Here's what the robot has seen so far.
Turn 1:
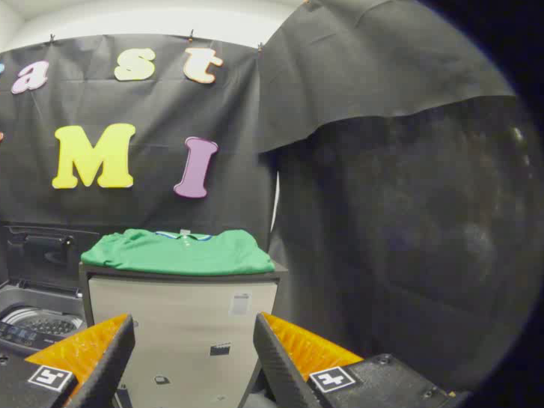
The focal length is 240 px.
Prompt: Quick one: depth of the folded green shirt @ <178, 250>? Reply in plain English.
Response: From the viewpoint of this photo, the folded green shirt @ <178, 250> is 46.2 cm away.

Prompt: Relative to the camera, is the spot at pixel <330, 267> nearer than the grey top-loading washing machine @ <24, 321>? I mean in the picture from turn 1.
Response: No.

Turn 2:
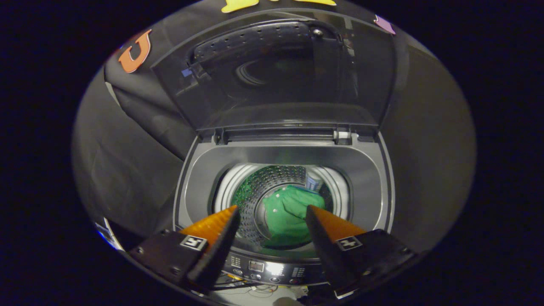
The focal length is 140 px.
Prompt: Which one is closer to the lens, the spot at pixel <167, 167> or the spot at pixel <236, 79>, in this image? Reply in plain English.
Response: Of the spot at pixel <167, 167> and the spot at pixel <236, 79>, the lower depth value goes to the spot at pixel <236, 79>.

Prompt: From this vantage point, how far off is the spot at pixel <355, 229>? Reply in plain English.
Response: The camera's distance to the spot at pixel <355, 229> comes out to 7.8 cm.

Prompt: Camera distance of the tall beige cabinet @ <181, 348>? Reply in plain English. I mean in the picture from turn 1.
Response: From where the picture was taken, the tall beige cabinet @ <181, 348> is about 38.8 cm away.

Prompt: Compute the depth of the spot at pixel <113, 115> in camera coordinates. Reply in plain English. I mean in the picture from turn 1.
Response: The distance between the lens and the spot at pixel <113, 115> is 78.1 cm.

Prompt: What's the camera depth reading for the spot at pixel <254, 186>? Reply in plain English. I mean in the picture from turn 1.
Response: Along the camera's viewing axis, the spot at pixel <254, 186> is 102.6 cm out.

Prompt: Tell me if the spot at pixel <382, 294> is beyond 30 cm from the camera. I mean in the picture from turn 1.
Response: Yes.

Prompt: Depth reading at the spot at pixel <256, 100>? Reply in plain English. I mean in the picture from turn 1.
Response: The spot at pixel <256, 100> lies at roughly 107.3 cm from the camera.

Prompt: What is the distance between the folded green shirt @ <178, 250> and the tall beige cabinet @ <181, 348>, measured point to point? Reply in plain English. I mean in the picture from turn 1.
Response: Measured in 3D, the distance from the folded green shirt @ <178, 250> to the tall beige cabinet @ <181, 348> is 24.6 cm.

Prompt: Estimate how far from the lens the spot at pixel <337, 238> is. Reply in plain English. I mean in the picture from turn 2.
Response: Judging by eye, the spot at pixel <337, 238> is 7.1 cm from the camera.

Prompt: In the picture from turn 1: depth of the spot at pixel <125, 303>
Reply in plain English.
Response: The spot at pixel <125, 303> lies at roughly 33.9 cm from the camera.

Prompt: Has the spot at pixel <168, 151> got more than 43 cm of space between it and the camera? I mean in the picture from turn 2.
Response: Yes.

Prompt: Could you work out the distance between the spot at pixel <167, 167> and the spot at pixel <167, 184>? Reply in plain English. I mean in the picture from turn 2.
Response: The distance from the spot at pixel <167, 167> to the spot at pixel <167, 184> is 14.5 cm.

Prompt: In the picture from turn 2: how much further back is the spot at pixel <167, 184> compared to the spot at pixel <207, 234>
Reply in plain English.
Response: Depth-wise, the spot at pixel <167, 184> exceeds the spot at pixel <207, 234> by 65.9 cm.

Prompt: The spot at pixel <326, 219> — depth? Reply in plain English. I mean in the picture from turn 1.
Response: The estimated depth of the spot at pixel <326, 219> from the camera is 79.8 cm.

